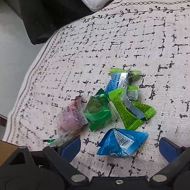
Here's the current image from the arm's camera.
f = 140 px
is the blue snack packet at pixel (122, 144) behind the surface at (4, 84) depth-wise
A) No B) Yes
A
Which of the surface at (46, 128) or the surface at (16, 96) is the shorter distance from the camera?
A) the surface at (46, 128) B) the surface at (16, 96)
A
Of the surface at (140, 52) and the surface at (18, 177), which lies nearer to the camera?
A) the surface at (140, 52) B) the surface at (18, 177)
B
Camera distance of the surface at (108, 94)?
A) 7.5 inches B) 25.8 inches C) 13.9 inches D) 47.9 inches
A
